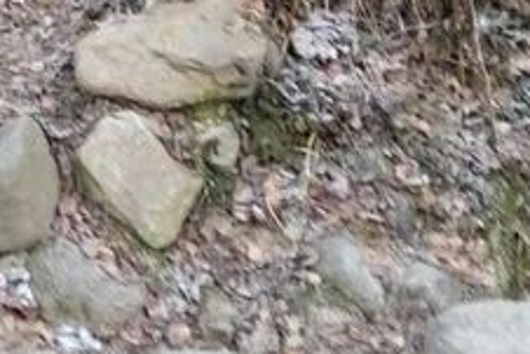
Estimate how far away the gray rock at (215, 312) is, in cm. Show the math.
Edges: (215, 287), (215, 342)
True size ≈ 19.3 cm
Size in pixels = 342 - 287 = 55 px
Focal length ≈ 1440 px
Depth = focal length * true size / size in pixels = 1440 * 19.3 / 55 = 505.3 cm
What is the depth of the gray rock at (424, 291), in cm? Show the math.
Edges: (392, 287), (465, 287)
True size ≈ 26.0 cm
Size in pixels = 465 - 392 = 73 px
Depth = focal length * true size / size in pixels = 1440 * 26.0 / 73 = 512.9 cm
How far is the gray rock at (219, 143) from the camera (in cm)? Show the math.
Edges: (220, 120), (220, 173)
True size ≈ 19.7 cm
Size in pixels = 173 - 120 = 53 px
Depth = focal length * true size / size in pixels = 1440 * 19.7 / 53 = 535.2 cm
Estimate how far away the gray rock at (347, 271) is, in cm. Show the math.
Edges: (328, 236), (374, 317)
True size ≈ 33.2 cm
Size in pixels = sqrt((374 - 328)^2 + (317 - 236)^2) = 93 px
Depth = focal length * true size / size in pixels = 1440 * 33.2 / 93 = 514.1 cm
